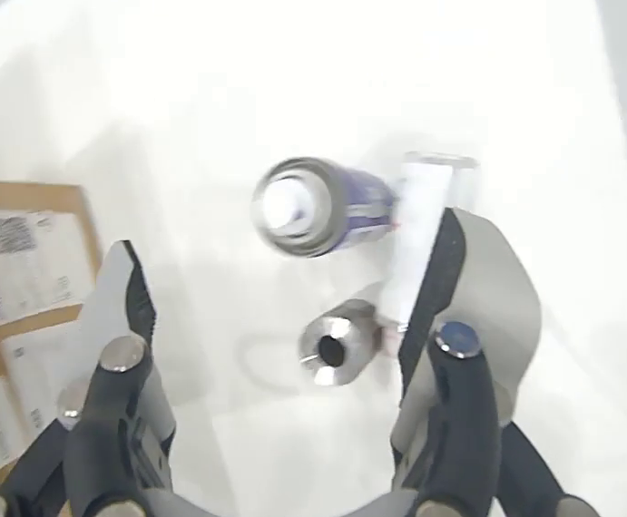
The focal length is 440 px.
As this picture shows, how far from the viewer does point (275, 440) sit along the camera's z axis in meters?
0.320

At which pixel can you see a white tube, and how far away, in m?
[421,233], 0.218 m

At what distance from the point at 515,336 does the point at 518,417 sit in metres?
0.195

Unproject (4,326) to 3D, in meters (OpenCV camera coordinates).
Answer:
(-0.196, 0.044, 0.278)

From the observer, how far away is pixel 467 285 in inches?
3.55

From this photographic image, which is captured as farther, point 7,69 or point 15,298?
point 7,69

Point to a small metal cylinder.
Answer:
[333,353]

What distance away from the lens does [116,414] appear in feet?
0.249

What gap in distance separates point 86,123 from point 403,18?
27.1 centimetres

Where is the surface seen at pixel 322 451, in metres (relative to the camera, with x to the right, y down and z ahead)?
(0.006, 0.128, 0.306)

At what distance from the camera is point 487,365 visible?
0.269ft

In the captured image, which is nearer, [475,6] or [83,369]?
[83,369]

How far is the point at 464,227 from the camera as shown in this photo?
100 millimetres

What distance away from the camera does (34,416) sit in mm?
276

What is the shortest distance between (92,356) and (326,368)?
164 mm

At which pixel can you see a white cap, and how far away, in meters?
(289,203), 0.170 meters

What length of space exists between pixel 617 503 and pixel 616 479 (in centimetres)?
1.3

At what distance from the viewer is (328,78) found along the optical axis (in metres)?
0.266

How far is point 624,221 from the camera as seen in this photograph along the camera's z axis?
21.6 centimetres
